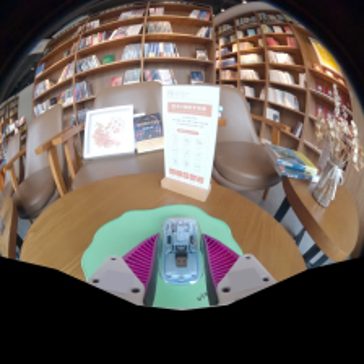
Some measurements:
the round wooden table located at (65, 220) depth: 21.9 centimeters
the light green mat located at (108, 244) distance from viewpoint: 19.4 centimeters
the light green mat located at (108, 244) ↔ point (143, 74) distance: 171.9 centimeters
measured depth of point (278, 83): 130.6 centimeters
